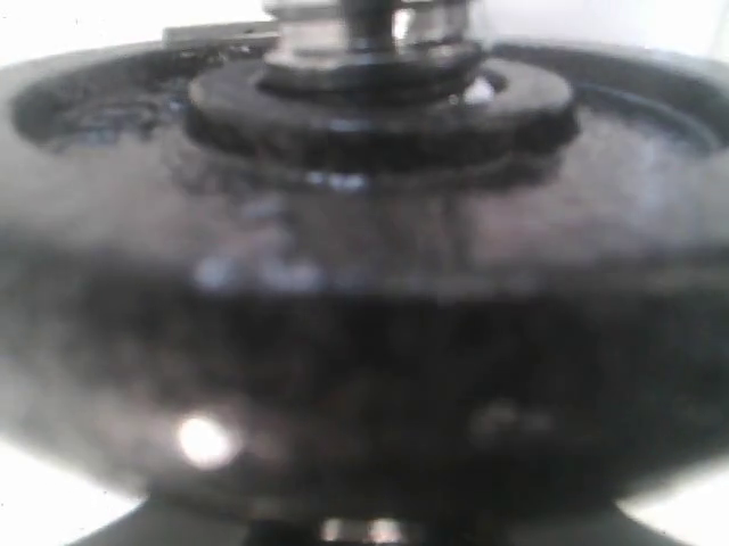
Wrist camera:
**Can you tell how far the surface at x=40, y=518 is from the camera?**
Approx. 0.211 metres

